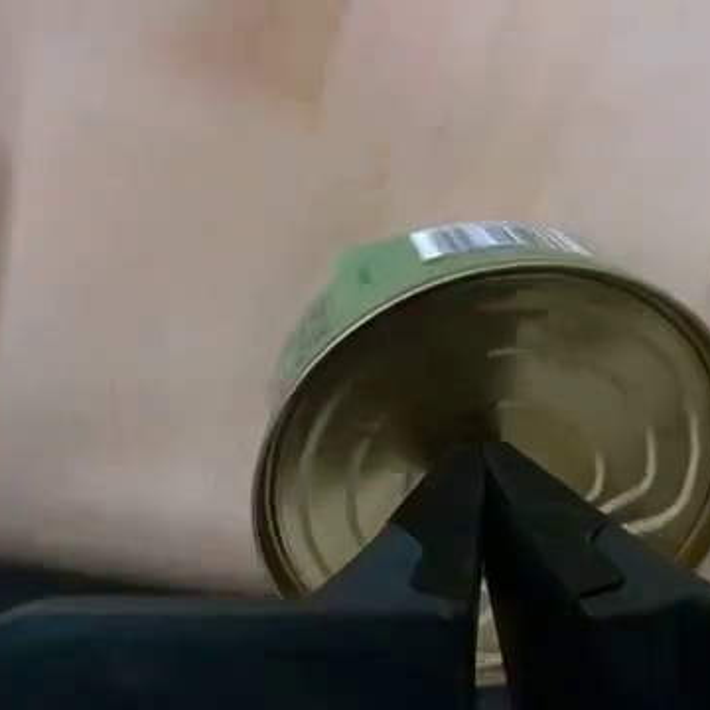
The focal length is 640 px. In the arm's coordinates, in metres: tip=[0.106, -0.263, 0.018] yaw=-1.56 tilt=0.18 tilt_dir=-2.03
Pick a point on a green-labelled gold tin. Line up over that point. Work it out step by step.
Green-labelled gold tin: at (505, 426)
Spot straight below the gripper: (449, 388)
Gap right in the image ≈ 0.004 m
Gap up in the image ≈ 0.006 m (measured parallel to the ground, though from here the point appears below the landing spot)
Image right, in the arm's axes = (cos(yaw), sin(yaw)) = (cos(-1.56), sin(-1.56)) = (0.011, -1.000)
Image up, in the arm's axes = (-sin(yaw), cos(yaw)) = (1.000, 0.011)
Move = gap right · image right + gap up · image up = 0.004 · (0.011, -1.000) + 0.006 · (1.000, 0.011) = (0.006, -0.004) m
Target = tip + move = (0.106, -0.263) + (0.006, -0.004) = (0.112, -0.267) m
Distance to move = √(0.006² + (-0.004)²) = 0.007 m
Lined up before moving (within 0.02 m)? 0.007 < 0.02, so yes
